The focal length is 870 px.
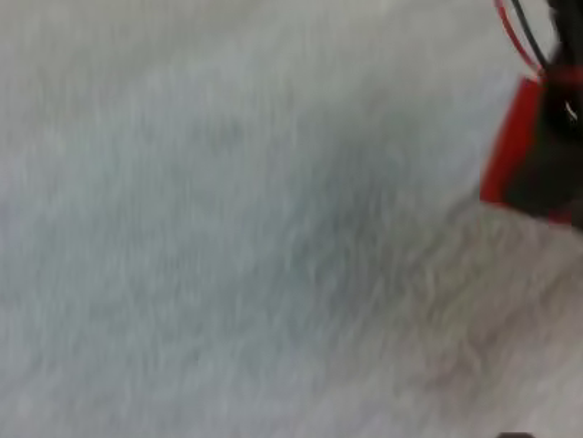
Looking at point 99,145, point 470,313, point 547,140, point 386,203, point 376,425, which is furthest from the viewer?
point 99,145

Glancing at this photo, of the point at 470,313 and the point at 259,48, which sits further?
the point at 259,48

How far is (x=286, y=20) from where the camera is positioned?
0.593 meters

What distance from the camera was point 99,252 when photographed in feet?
1.621

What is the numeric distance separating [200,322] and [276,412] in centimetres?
6.6

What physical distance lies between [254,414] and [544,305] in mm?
162

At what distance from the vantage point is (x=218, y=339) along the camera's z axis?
0.458 meters

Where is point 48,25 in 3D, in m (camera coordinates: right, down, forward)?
(-0.165, -0.131, 0.604)

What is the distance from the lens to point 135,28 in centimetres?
59.7

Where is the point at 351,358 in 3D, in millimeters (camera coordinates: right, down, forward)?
(31, 72, 447)

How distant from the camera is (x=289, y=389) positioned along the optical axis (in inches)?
17.29

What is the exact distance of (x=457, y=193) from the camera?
1.647 feet

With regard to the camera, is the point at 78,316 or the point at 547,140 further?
the point at 78,316

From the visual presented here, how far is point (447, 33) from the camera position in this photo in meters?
0.576

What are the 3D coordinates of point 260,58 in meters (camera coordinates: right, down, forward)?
(-0.020, -0.105, 0.574)

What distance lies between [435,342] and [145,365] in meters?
0.150

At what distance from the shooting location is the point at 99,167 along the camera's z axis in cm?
52.9

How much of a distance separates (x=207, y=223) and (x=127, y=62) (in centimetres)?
14.3

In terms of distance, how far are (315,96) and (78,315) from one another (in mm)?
199

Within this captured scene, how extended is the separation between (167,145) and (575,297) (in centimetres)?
25.3

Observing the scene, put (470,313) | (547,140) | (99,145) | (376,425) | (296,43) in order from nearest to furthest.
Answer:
(547,140) < (376,425) < (470,313) < (99,145) < (296,43)

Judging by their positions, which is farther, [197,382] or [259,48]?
[259,48]

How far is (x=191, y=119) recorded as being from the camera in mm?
546
